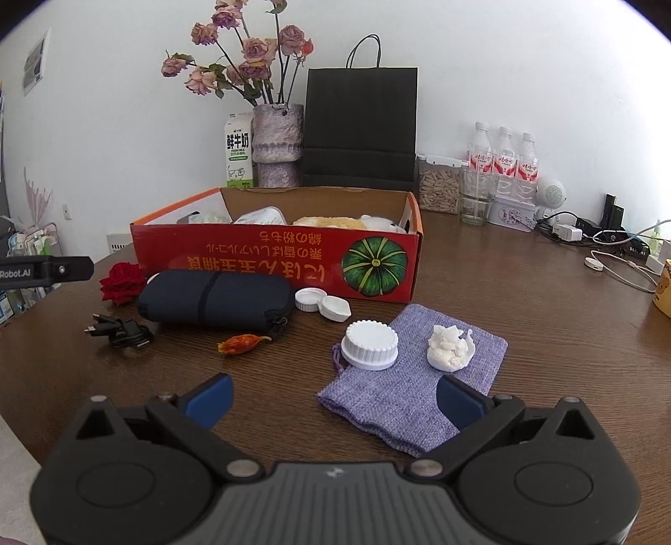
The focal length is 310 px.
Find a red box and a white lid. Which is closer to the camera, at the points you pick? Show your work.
Red box: pixel (277, 264), depth ≈ 29.7 cm
White lid: pixel (370, 345), depth ≈ 21.0 cm
Comparison: 21.0 < 29.7
Closer: white lid
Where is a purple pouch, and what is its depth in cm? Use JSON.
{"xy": [413, 377], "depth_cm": 20.4}
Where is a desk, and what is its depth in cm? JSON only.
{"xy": [524, 319], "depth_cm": 27.7}
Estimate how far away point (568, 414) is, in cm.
6.8
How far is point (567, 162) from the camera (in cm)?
57.9
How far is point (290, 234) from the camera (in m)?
0.277
